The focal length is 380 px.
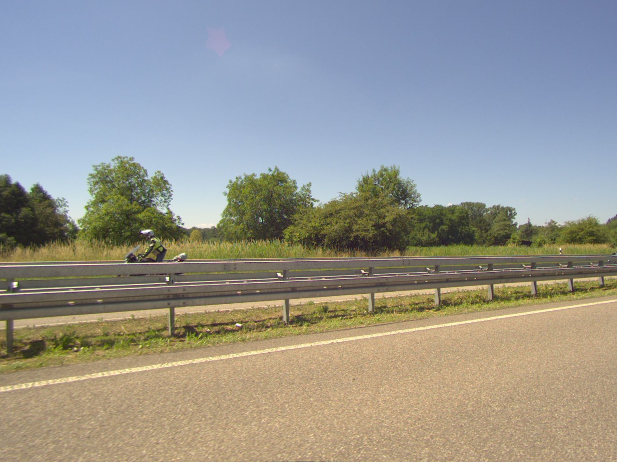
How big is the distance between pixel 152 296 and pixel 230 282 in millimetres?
1148

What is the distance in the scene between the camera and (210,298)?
5.91 meters

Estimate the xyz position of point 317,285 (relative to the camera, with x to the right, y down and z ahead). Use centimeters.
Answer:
(17, 94, 689)

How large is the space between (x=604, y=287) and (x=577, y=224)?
5236 cm

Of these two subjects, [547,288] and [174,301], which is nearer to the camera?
[174,301]

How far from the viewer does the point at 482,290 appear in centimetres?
1053

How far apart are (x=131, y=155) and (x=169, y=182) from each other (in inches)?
222

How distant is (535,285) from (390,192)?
2383 cm

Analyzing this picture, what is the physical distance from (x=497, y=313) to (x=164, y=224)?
43.7 metres

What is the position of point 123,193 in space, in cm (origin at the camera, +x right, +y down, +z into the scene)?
(-2252, -439, 4618)

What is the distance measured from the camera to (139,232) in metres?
44.1

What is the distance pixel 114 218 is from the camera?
146 ft

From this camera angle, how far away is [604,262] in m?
13.9

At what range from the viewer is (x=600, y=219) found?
5448 cm

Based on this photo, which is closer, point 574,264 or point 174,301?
point 174,301

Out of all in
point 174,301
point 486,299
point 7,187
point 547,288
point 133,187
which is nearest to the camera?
point 174,301

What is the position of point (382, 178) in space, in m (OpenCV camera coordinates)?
(6.86, -4.66, 35.12)

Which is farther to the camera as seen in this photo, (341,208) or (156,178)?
(156,178)

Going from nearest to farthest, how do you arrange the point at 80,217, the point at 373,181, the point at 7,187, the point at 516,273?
the point at 516,273
the point at 373,181
the point at 80,217
the point at 7,187

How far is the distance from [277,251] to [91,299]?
19.2 meters

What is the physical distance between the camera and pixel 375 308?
7.96 m

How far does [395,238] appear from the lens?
122 ft

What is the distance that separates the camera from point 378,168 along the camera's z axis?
35.9 m
